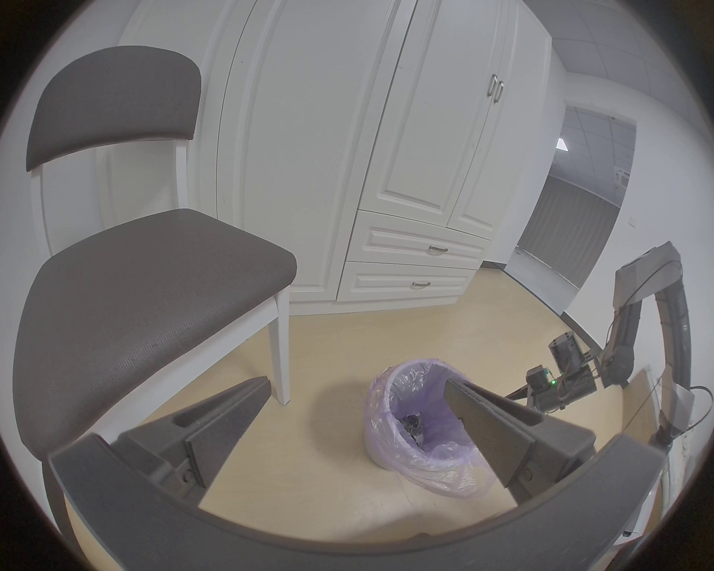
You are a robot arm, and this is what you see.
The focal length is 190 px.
Input: Quick one: depth of pixel <528, 292>?
Options: 179 cm | 371 cm
Output: 179 cm
Input: Looking at this photo, what's the depth of pixel <415, 251>?
Options: 52 cm | 37 cm | 26 cm | 74 cm
Output: 74 cm
Input: Could you estimate how much farther pixel <488, 198> is from the camera than pixel <398, 146>?
Options: 22 cm | 10 cm
Output: 22 cm
Input: From the camera, how far is pixel <247, 178>?
Options: 41 cm | 193 cm | 89 cm
Output: 41 cm
